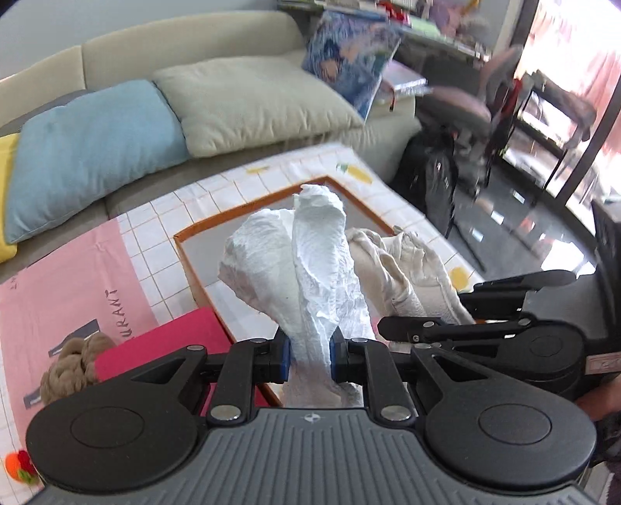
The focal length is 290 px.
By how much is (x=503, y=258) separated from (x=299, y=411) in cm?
143.7

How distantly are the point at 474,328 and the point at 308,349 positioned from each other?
3.72 inches

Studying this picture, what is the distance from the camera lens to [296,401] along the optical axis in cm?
12.1

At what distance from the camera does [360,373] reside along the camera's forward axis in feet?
0.308

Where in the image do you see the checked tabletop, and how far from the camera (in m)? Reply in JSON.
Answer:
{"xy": [155, 229], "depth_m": 0.411}

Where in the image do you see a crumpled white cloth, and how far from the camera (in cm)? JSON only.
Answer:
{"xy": [299, 256], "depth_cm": 11.2}

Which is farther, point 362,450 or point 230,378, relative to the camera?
point 230,378

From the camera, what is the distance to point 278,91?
567 millimetres

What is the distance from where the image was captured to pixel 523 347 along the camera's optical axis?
105 mm

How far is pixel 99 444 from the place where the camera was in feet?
0.127

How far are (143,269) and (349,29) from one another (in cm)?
84.5

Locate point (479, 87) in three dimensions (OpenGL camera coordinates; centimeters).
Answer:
(101.5, 103.9, -130.3)

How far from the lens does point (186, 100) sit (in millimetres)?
501

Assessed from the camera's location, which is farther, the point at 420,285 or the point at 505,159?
the point at 505,159

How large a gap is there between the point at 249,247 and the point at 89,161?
482mm

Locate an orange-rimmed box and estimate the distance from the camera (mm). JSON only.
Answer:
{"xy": [201, 234], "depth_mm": 294}

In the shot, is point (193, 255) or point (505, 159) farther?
point (505, 159)

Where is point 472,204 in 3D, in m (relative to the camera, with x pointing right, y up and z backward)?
(0.867, 0.290, -1.366)

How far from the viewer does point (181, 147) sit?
485mm

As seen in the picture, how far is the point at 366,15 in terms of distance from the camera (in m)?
0.776
